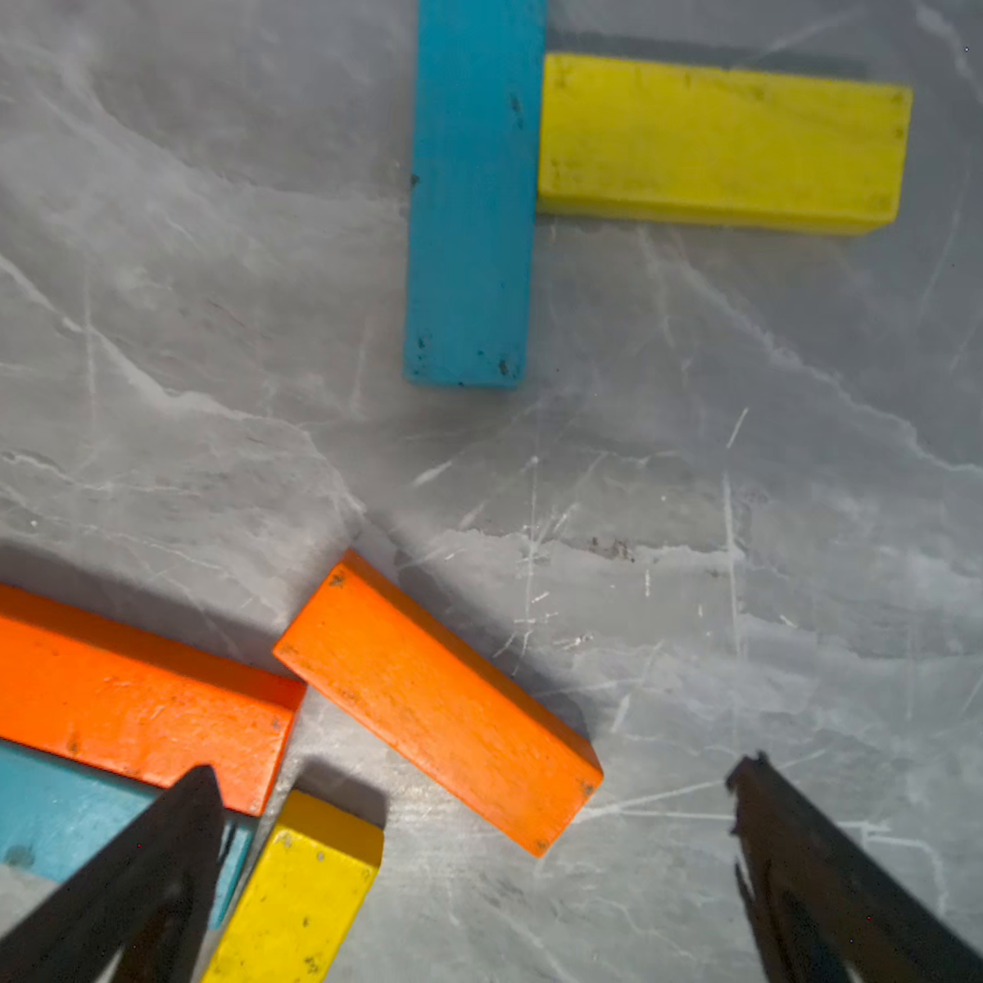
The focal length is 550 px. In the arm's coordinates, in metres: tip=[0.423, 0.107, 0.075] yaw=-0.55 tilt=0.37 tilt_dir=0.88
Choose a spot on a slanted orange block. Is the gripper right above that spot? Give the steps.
Slanted orange block: at (437, 702)
Where the gripper would land: (473, 669)
Offset right in the picture ≈ -0.009 m
Offset up in the picture ≈ -0.009 m
Picture right, in the arm's axes = (cos(yaw), sin(yaw)) = (cos(-0.55), sin(-0.55)) = (0.853, -0.523)
Picture up, in the arm's axes = (-sin(yaw), cos(yaw)) = (0.523, 0.853)
Move = offset right * picture right + offset up * picture up = -0.009 * (0.853, -0.523) + (-0.009) * (0.523, 0.853) = (-0.012, -0.003) m
Goal = tip + move = (0.423, 0.107) + (-0.012, -0.003) = (0.411, 0.104) m
Length of the move = sqrt((-0.012)^2 + (-0.003)^2) = 0.012 m
Lined up (within 0.02 m)? 0.012 < 0.02, so yes
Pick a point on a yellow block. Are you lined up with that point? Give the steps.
Yellow block: at (720, 141)
Where the gripper would land: (473, 669)
Offset right in the picture ≈ 0.059 m
Offset up in the picture ≈ 0.123 m
Picture right, in the arm's axes = (cos(yaw), sin(yaw)) = (cos(-0.55), sin(-0.55)) = (0.853, -0.523)
Picture up, in the arm's axes = (-sin(yaw), cos(yaw)) = (0.523, 0.853)
Move = offset right * picture right + offset up * picture up = 0.059 * (0.853, -0.523) + 0.123 * (0.523, 0.853) = (0.115, 0.074) m
Goal = tip + move = (0.423, 0.107) + (0.115, 0.074) = (0.538, 0.181) m
Length of the move = sqrt(0.115^2 + 0.074^2) = 0.137 m
Lined up (within 0.02 m)? 0.137 >= 0.02, so no
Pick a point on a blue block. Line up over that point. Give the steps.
Blue block: at (470, 194)
Where the gripper would land: (473, 669)
Offset right in the picture ≈ -0.001 m
Offset up in the picture ≈ 0.109 m
Picture right, in the arm's axes = (cos(yaw), sin(yaw)) = (cos(-0.55), sin(-0.55)) = (0.853, -0.523)
Picture up, in the arm's axes = (-sin(yaw), cos(yaw)) = (0.523, 0.853)
Move = offset right * picture right + offset up * picture up = -0.001 * (0.853, -0.523) + 0.109 * (0.523, 0.853) = (0.056, 0.093) m
Goal = tip + move = (0.423, 0.107) + (0.056, 0.093) = (0.479, 0.200) m
Length of the move = sqrt(0.056^2 + 0.093^2) = 0.109 m
Lined up before moving (within 0.02 m)? 0.109 >= 0.02, so no
